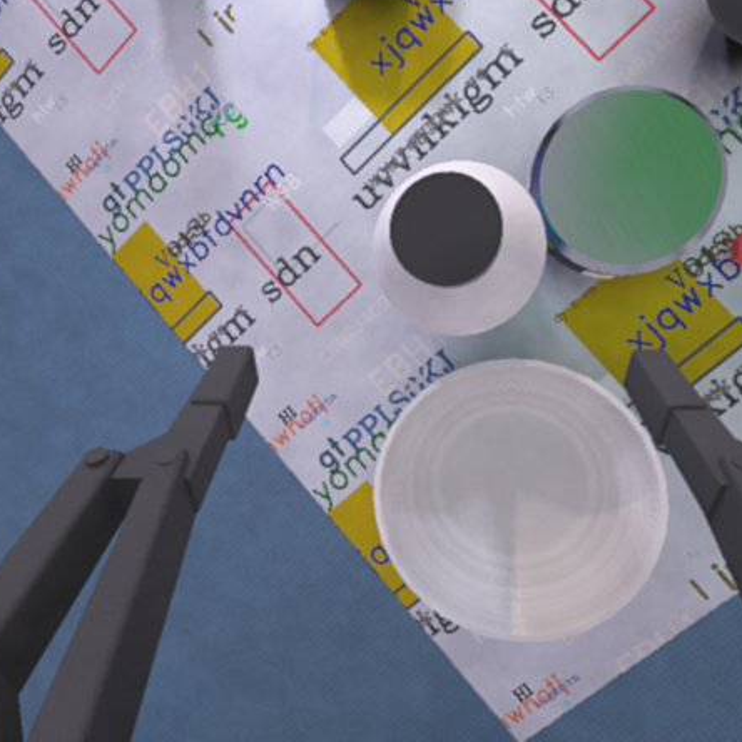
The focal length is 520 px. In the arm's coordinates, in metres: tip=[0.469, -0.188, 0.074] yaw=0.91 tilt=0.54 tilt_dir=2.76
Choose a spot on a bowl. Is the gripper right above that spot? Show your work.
Bowl: at (520, 500)
Spot straight below the gripper: (465, 341)
Gap right in the image ~ 0.031 m
Gap up in the image ~ -0.085 m
Image right, in the arm's axes = (cos(yaw), sin(yaw)) = (cos(0.91), sin(0.91)) = (0.614, 0.790)
Image up, in the arm's axes = (-sin(yaw), cos(yaw)) = (-0.790, 0.614)
Move = gap right * image right + gap up * image up = 0.031 * (0.614, 0.790) + (-0.085) * (-0.790, 0.614) = (0.086, -0.028) m
Target = tip + move = (0.469, -0.188) + (0.086, -0.028) = (0.555, -0.216) m
Length of the move = sqrt(0.086**2 + (-0.028)**2) = 0.090 m
Lined up (within 0.02 m)? 0.090 >= 0.02, so no
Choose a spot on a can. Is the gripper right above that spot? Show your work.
Can: at (627, 181)
Spot straight below the gripper: (465, 341)
Gap right in the image ~ 0.073 m
Gap up in the image ~ 0.074 m
Image right, in the arm's axes = (cos(yaw), sin(yaw)) = (cos(0.91), sin(0.91)) = (0.614, 0.790)
Image up, in the arm's axes = (-sin(yaw), cos(yaw)) = (-0.790, 0.614)
Move = gap right * image right + gap up * image up = 0.073 * (0.614, 0.790) + 0.074 * (-0.790, 0.614) = (-0.014, 0.103) m
Target = tip + move = (0.469, -0.188) + (-0.014, 0.103) = (0.455, -0.085) m
Length of the move = sqrt((-0.014)**2 + 0.103**2) = 0.104 m
Lined up (within 0.02 m)? 0.104 >= 0.02, so no
